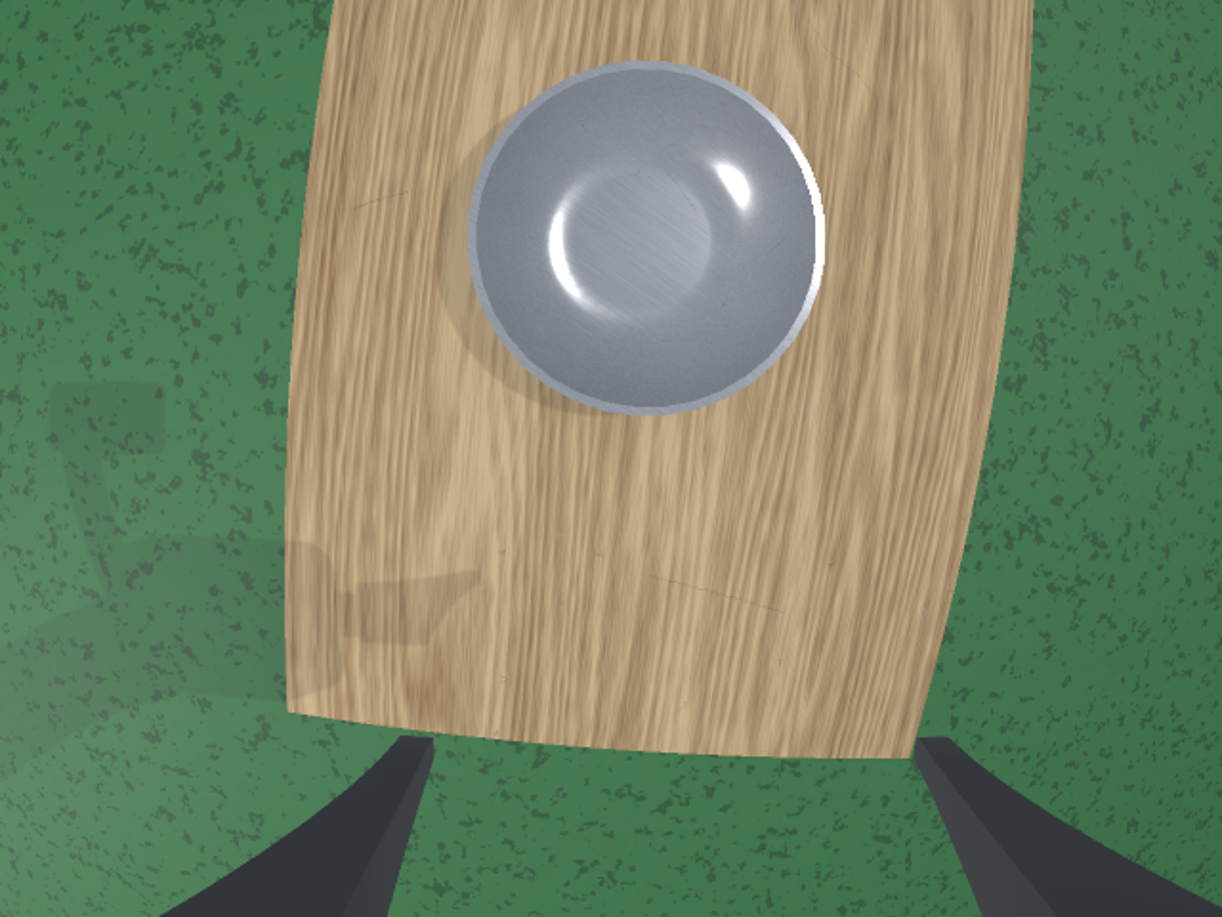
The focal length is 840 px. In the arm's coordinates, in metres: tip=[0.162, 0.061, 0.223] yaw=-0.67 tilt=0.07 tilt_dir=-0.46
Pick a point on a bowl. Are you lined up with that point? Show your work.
Bowl: pixel (646, 237)
Spot straight below the gripper: (613, 480)
Gap right in the image ≈ 0.010 m
Gap up in the image ≈ 0.089 m
Image right, in the arm's axes = (cos(yaw), sin(yaw)) = (cos(-0.67), sin(-0.67)) = (0.784, -0.621)
Image up, in the arm's axes = (-sin(yaw), cos(yaw)) = (0.621, 0.784)
Move = gap right × image right + gap up × image up = 0.010 × (0.784, -0.621) + 0.089 × (0.621, 0.784) = (0.063, 0.064) m
Target = tip + move = (0.162, 0.061) + (0.063, 0.064) = (0.225, 0.125) m
Distance to move = √(0.063² + 0.064²) = 0.090 m
Lined up (within 0.02 m)? 0.090 ≥ 0.02, so no
